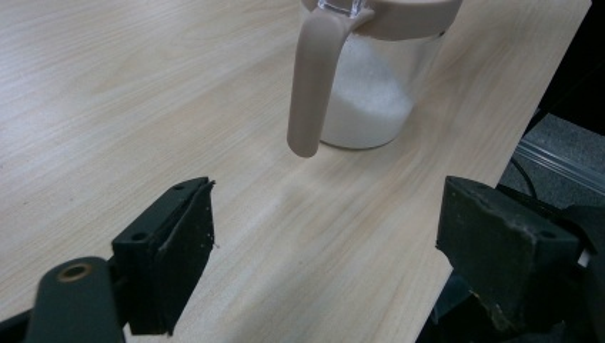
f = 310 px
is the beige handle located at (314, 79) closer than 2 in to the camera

no

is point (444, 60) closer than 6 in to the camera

no

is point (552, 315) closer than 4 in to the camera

yes

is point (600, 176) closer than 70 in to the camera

yes

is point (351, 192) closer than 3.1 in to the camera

no

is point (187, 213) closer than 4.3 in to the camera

yes

